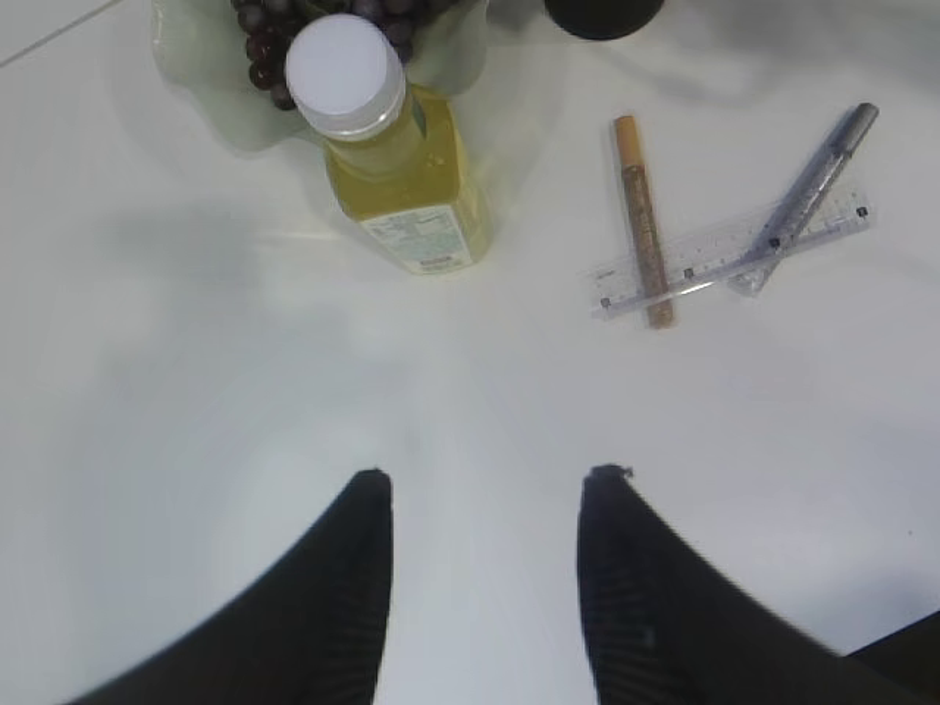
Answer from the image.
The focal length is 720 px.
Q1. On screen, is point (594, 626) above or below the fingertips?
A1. Point (594, 626) appears below the fingertips in the camera image.

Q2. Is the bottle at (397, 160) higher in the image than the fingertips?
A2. Yes.

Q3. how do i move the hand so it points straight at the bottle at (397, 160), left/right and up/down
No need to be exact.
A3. Just 33 millimetres to the left and 31 millimetres up.

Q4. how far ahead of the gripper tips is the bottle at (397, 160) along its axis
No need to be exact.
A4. 195 millimetres forward.

